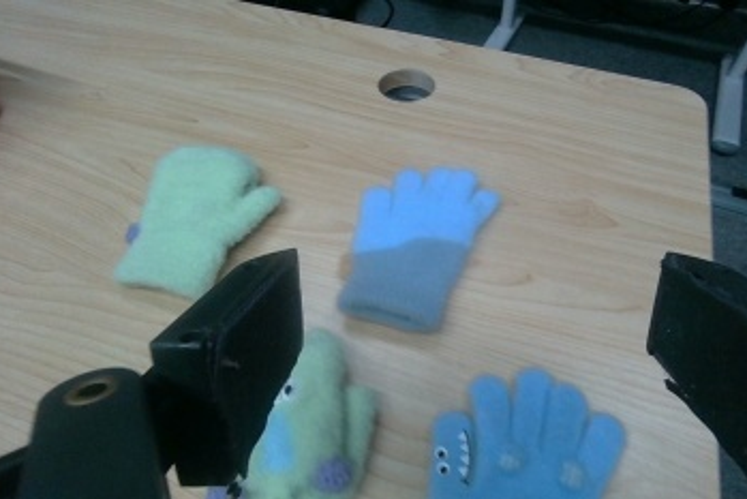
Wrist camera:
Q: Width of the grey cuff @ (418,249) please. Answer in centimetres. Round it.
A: Looks like 6 cm.
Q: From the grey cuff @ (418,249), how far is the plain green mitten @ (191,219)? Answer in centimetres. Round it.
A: Straight line: 14 cm.
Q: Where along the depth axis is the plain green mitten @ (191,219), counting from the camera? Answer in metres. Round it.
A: I'd estimate 0.28 m.
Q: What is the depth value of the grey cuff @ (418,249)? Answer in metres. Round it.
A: I'd estimate 0.28 m.
